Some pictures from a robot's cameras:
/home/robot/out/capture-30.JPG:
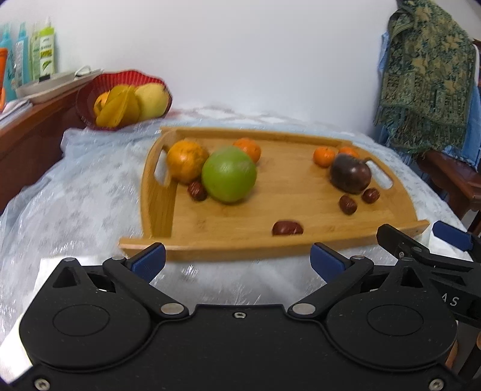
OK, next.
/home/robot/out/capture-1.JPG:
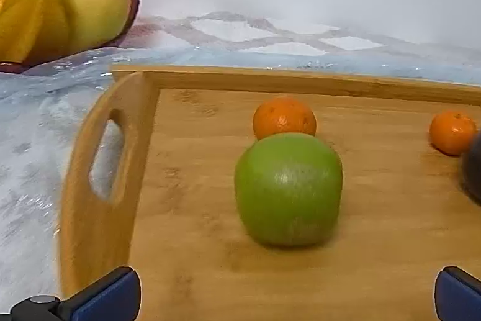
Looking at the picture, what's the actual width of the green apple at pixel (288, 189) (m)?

0.053 m.

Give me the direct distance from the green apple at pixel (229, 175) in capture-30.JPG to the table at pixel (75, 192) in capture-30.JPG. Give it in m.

0.222 m.

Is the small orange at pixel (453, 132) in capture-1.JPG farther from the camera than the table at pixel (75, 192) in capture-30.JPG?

Yes.

